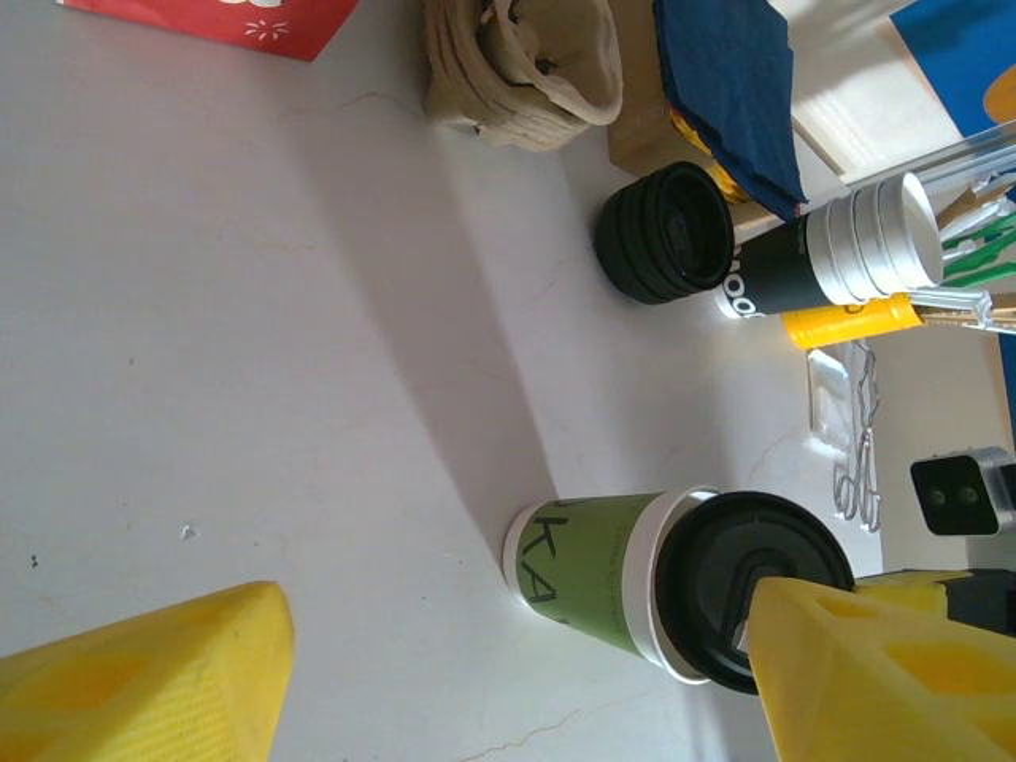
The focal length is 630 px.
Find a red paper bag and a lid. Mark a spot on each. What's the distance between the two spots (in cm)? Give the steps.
Red paper bag: at (283, 27), depth ≈ 28.5 cm
Lid: at (742, 538), depth ≈ 27.7 cm
Offset across the image ≈ 31.2 cm
Depth offset = 28.5 - 27.7 = 0.8 cm
Straight-line distance = √(offset across the image² + depth offset²) = √(31.2² + 0.8²) = 31.2 cm
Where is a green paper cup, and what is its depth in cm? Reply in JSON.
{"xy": [580, 556], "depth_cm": 29.9}
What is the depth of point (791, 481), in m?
0.597
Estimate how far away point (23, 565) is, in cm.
21.4
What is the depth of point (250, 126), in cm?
29.5
